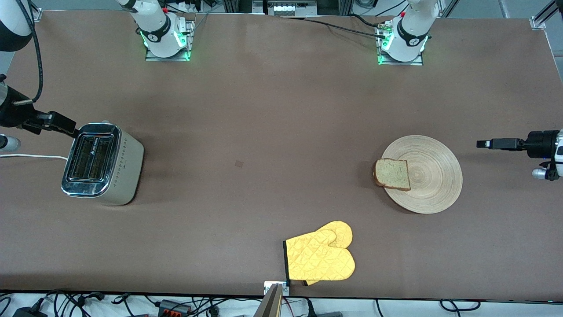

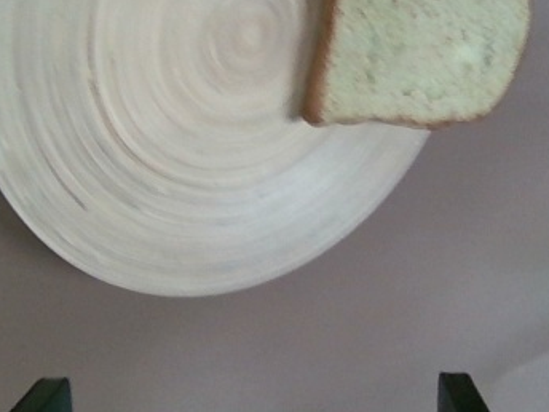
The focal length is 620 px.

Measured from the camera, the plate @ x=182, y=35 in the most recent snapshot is 0.32 meters away.
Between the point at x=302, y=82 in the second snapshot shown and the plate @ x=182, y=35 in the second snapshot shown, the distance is 0.09 meters.
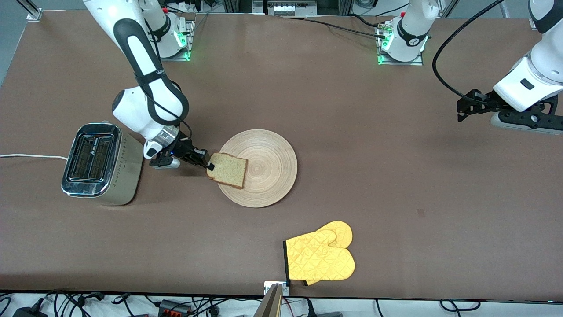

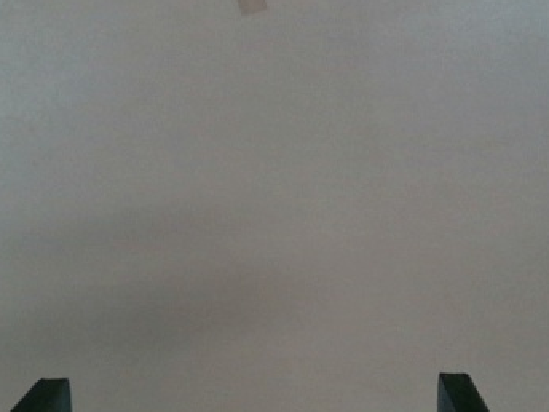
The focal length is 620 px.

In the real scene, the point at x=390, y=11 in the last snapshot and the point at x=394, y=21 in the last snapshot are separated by 0.01 meters, point to point.
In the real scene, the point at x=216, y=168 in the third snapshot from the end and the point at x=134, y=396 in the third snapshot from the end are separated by 0.18 meters, point to point.
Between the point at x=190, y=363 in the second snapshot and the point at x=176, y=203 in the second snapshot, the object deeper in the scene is the point at x=190, y=363 in the second snapshot.
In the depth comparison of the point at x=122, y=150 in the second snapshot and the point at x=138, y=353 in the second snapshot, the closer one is the point at x=122, y=150 in the second snapshot.
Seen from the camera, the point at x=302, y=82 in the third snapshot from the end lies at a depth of 0.38 meters.
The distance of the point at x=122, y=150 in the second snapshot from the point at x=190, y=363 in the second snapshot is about 0.19 meters.
